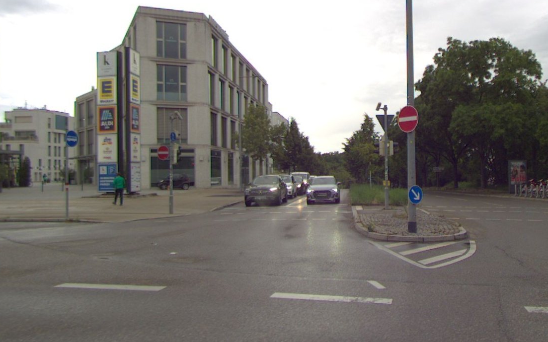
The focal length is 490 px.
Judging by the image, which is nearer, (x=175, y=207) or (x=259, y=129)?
(x=175, y=207)

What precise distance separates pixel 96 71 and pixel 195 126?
1419cm

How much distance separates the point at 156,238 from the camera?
11242 mm

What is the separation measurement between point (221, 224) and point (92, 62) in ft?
84.1

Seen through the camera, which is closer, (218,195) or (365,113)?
(218,195)

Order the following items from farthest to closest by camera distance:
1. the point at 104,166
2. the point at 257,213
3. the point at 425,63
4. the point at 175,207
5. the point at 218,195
the point at 425,63
the point at 104,166
the point at 218,195
the point at 175,207
the point at 257,213

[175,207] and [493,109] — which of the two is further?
[493,109]

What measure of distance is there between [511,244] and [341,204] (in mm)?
12066

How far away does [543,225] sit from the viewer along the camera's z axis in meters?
12.5

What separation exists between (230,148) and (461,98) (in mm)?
28854

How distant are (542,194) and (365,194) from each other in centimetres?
1213

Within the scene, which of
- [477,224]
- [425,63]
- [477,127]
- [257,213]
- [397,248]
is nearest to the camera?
[397,248]

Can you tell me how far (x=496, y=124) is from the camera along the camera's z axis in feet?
118

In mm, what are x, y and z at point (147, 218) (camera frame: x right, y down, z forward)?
(-4317, 1557, 17740)

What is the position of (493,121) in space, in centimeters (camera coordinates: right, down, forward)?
(1713, -374, 3624)

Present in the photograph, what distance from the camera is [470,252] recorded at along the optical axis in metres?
8.54

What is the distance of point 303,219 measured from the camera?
14.7m

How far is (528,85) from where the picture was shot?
4543 centimetres

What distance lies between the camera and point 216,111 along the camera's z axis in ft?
177

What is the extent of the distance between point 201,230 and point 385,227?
464cm

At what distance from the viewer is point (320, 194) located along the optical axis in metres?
25.9

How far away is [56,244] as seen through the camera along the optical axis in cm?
1074

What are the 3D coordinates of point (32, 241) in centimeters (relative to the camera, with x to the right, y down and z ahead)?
(-523, 148, 1156)
